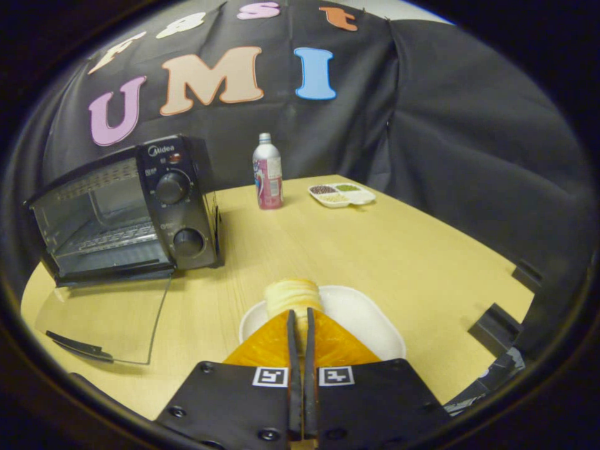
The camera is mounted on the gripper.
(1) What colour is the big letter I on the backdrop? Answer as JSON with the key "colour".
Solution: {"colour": "blue"}
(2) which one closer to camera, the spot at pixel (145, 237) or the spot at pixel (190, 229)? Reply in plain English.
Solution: I'd say the spot at pixel (190, 229).
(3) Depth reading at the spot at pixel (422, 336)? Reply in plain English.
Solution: Roughly 154 millimetres.
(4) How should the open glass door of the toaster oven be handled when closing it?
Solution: Lift it gently by its handle.
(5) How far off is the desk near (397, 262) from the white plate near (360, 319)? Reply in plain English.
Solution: That's roughly 137 millimetres.
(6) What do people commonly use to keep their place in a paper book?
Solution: A bookmark.
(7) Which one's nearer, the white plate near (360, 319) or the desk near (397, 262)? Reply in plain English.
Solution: That would be the white plate.
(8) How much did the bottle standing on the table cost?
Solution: Can't tell from the photo.
